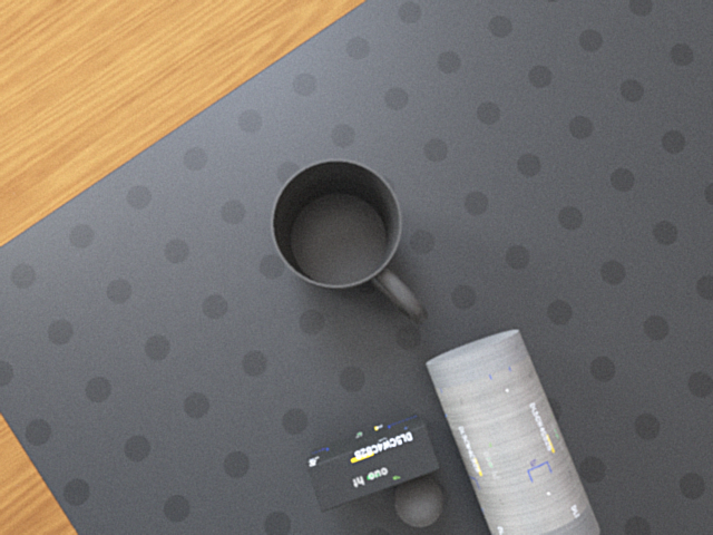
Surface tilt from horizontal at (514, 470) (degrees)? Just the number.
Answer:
18
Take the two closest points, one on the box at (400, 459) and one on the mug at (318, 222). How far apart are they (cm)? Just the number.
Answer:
5.7
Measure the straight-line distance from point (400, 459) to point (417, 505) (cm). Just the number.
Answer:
3.9
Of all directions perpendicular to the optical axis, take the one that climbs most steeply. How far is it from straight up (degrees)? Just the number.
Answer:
83
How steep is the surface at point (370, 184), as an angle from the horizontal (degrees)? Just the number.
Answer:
87
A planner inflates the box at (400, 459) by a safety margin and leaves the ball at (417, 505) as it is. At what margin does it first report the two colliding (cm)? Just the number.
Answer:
0.7
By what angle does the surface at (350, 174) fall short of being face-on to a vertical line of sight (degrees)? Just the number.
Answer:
87
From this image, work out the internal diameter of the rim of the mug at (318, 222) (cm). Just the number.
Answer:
7.2
